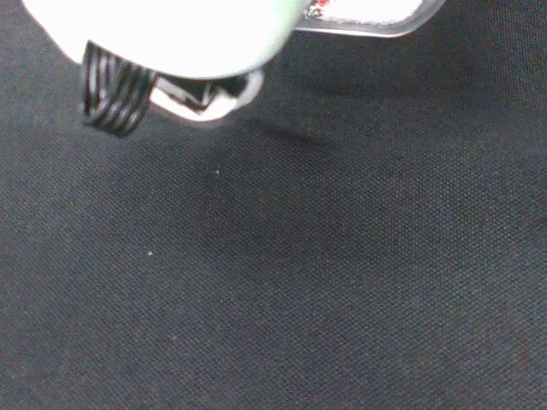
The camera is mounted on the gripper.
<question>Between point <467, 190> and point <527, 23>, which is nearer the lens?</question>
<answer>Point <467, 190>.</answer>
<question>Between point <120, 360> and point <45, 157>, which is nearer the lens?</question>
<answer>Point <120, 360>.</answer>
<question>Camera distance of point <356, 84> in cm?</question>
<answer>It's 13.9 centimeters away.</answer>
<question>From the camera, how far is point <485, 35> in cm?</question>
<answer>14.1 centimeters.</answer>
